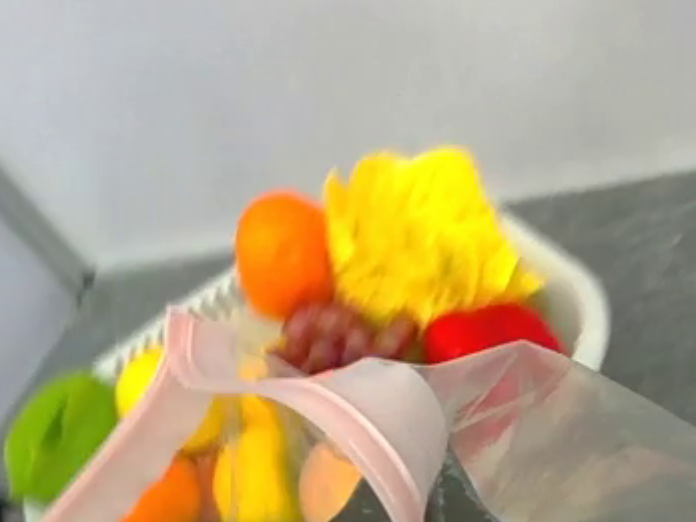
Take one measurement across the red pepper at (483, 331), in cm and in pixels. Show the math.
Actual size ≈ 6.8 cm
Edge pixels: (421, 337), (547, 326)
Size in pixels = √((547 − 421)² + (337 − 326)²) = 126 px
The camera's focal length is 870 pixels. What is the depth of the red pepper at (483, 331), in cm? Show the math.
Distance from the camera = focal length × actual size / size in pixels = 870 × 6.8 / 126 = 47.0 cm
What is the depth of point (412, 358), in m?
0.50
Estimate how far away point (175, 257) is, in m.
0.99
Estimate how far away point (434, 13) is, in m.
0.70
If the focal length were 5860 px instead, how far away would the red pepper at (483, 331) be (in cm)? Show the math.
Distance from the camera = focal length × actual size / size in pixels = 5860 × 6.8 / 126 = 316.3 cm
